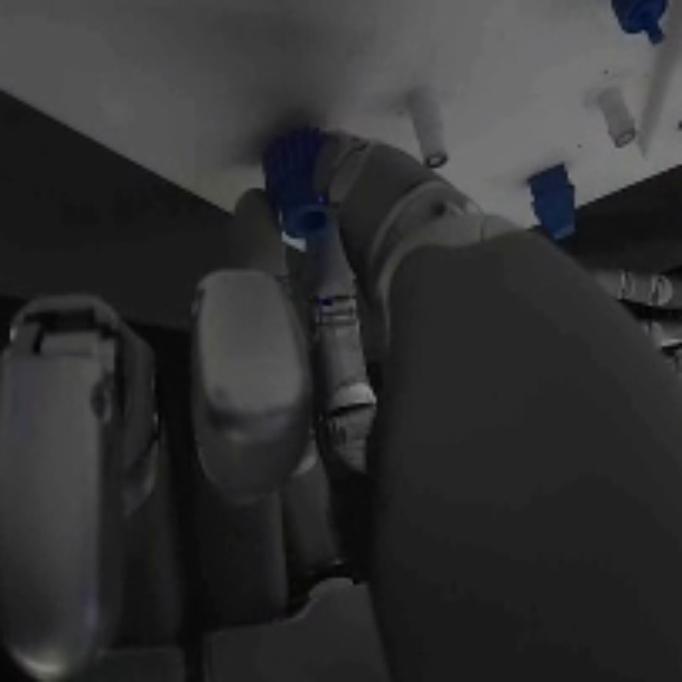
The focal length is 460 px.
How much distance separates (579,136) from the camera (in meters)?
0.16

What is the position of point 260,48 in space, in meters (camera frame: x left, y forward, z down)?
(0.021, 0.097, -0.054)

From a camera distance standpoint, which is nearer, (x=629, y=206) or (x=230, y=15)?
(x=230, y=15)

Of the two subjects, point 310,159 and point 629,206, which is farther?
point 629,206

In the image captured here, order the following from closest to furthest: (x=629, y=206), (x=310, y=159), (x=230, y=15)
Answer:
1. (x=230, y=15)
2. (x=310, y=159)
3. (x=629, y=206)

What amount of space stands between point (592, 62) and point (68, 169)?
16.2 centimetres

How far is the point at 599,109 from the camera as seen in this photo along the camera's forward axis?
0.14m

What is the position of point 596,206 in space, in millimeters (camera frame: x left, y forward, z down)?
(-152, 236, -65)

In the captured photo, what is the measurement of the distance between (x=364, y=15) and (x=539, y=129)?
0.293 feet

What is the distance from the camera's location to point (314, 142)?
120mm

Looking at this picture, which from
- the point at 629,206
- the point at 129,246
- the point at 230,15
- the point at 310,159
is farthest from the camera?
the point at 629,206

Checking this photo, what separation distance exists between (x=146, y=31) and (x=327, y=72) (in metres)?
0.05

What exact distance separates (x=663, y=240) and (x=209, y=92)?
1.318ft

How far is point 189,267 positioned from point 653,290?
0.27m

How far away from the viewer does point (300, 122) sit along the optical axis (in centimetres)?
12.3

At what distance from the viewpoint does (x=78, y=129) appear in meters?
0.10

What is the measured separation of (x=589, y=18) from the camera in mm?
101

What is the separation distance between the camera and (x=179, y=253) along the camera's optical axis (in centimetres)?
17.2

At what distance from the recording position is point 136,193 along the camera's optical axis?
0.435 ft

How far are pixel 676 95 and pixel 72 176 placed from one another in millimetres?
205

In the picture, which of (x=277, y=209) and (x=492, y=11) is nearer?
(x=492, y=11)

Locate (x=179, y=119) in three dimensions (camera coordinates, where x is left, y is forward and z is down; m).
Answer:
(0.044, 0.110, -0.045)

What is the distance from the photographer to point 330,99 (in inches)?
4.61
